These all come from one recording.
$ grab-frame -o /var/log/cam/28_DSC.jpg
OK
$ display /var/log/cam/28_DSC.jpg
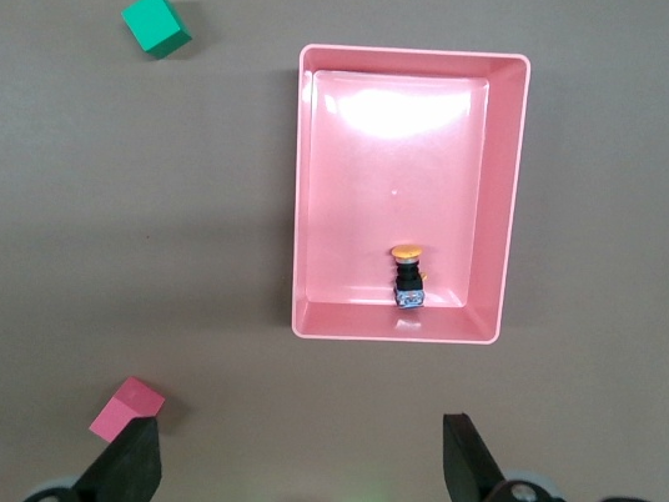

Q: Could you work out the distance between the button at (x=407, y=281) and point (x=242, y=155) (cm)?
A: Close to 26.5 cm.
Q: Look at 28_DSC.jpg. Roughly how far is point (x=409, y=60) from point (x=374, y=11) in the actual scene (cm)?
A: ~9.2 cm
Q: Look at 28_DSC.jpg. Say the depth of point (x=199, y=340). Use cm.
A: Approximately 66.8 cm.
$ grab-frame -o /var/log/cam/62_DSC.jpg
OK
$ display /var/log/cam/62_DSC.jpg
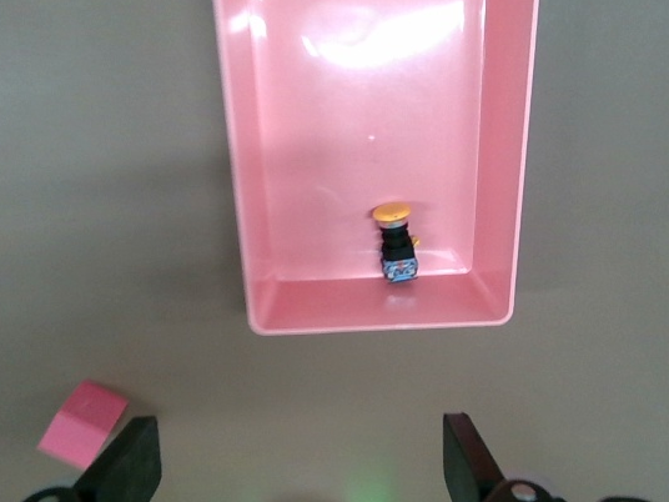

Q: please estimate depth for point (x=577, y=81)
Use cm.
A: 46.7 cm.
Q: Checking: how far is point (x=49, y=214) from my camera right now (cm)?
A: About 51.1 cm from the camera.
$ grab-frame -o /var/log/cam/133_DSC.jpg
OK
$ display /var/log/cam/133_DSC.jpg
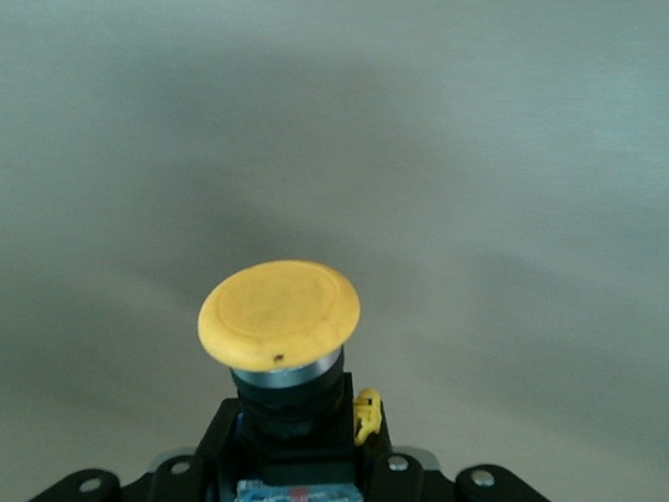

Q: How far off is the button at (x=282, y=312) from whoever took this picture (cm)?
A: 11.8 cm, roughly.
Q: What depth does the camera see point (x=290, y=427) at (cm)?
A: Maybe 12.4 cm.
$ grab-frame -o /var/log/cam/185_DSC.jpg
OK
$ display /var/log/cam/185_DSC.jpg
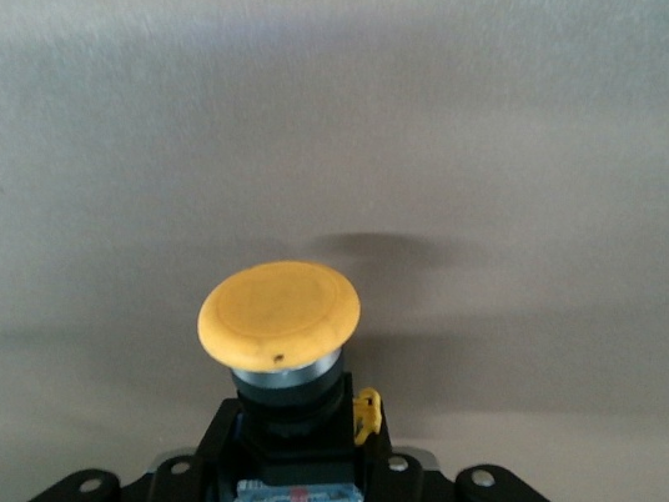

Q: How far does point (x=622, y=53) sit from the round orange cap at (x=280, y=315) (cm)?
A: Around 10.7 cm.
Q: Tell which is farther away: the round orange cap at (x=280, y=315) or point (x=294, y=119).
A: Point (x=294, y=119) sits farther back.
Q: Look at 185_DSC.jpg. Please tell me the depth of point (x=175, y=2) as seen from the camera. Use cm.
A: Roughly 12.6 cm from the viewpoint.
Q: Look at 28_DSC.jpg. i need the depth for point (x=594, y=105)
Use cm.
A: Maybe 60.1 cm.
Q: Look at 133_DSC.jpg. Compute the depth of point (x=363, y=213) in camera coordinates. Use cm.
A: Looks like 24.4 cm.
